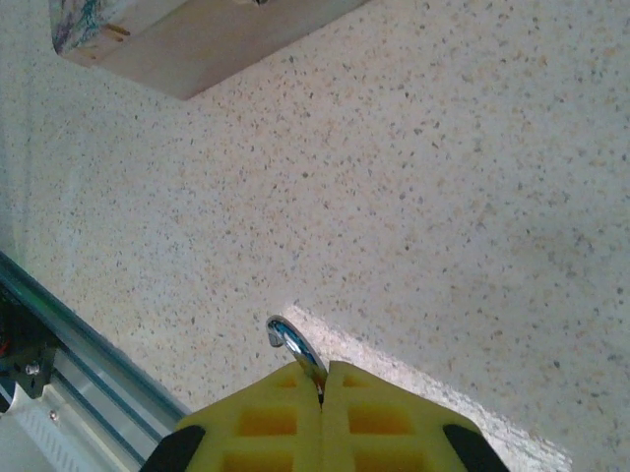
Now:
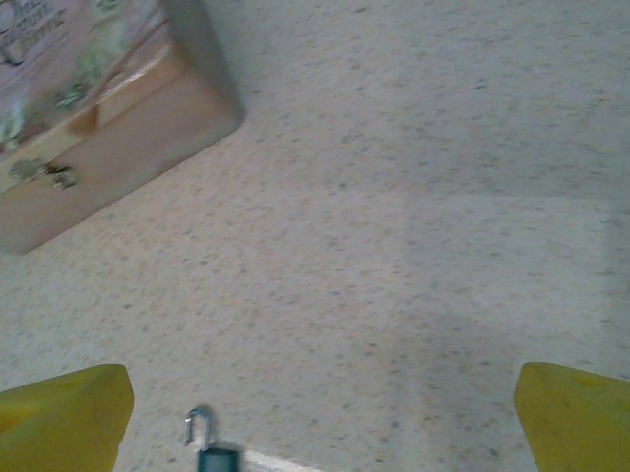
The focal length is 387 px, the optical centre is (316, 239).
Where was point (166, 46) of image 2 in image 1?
out of view
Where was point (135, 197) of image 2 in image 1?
[326, 34]
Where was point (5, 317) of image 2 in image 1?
[167, 167]
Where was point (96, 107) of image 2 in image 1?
out of view
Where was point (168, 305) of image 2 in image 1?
[359, 180]
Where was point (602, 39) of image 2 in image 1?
out of view
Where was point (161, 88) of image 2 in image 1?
out of view
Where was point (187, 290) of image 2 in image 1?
[388, 165]
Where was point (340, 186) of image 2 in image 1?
out of view
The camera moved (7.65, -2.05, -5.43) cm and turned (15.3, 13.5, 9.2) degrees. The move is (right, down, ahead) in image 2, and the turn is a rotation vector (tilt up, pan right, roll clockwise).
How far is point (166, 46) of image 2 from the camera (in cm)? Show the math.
In image 1: out of view, so can't triangulate
Estimated depth ≈ 20.1 cm
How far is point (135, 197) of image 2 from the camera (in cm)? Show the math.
In image 1: (326, 34)
Lens distortion: small
Corrected for the turn = (326, 34) rotated by (-15.3, -13.5, -9.2) degrees = (214, 156)
Disparity in x = 214 − 135 = 79 px
Pixels from centre = 214 − 316 = -102 px
Depth = (focal length × move right − pixels from centre × move ahead) / disparity = (387 × 7.65 − (-102) × (-5.43)) / 79 = (2960.55 − 553.86) / 79 = 2406.69 / 79 = 30.5 cm
